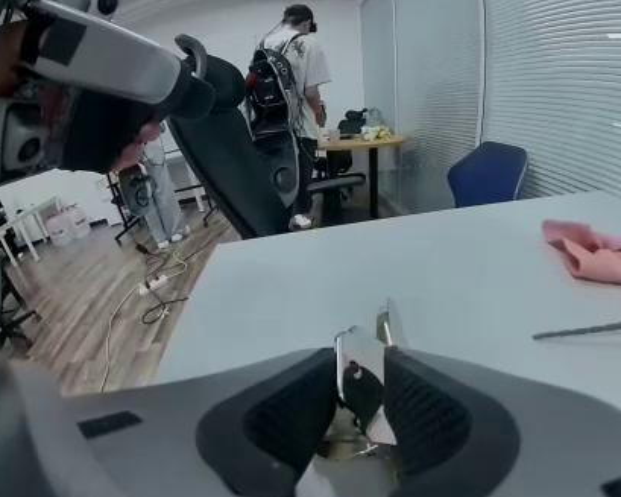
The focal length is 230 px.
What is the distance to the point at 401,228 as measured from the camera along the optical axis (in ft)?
1.03

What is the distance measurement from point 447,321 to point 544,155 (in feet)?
3.00

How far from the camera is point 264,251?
31.6cm

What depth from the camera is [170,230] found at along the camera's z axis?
2236mm

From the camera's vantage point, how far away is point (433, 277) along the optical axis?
0.705 feet

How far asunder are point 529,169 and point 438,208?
822 millimetres

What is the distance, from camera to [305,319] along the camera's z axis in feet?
0.66

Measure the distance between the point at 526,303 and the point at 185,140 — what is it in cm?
52.7

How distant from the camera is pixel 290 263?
0.28 metres

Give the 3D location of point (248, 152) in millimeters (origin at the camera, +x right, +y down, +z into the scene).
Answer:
(-199, -291, 683)

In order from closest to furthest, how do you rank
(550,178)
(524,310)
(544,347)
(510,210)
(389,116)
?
(544,347) < (524,310) < (510,210) < (550,178) < (389,116)

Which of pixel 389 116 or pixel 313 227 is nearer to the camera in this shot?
pixel 313 227

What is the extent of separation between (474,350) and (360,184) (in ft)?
2.99

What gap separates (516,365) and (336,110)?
3.28m

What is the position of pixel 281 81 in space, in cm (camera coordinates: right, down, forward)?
(-17.5, -82.6, 100.5)

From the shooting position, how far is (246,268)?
0.945 feet

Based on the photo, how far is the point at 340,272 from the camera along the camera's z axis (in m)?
0.25

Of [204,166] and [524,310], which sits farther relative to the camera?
[204,166]

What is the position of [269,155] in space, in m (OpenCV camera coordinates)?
(-0.230, -0.491, 1.193)

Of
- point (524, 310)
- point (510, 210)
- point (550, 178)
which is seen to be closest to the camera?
point (524, 310)

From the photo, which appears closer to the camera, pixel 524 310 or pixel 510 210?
pixel 524 310

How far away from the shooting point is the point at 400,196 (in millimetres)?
2124

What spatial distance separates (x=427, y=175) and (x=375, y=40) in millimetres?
1717
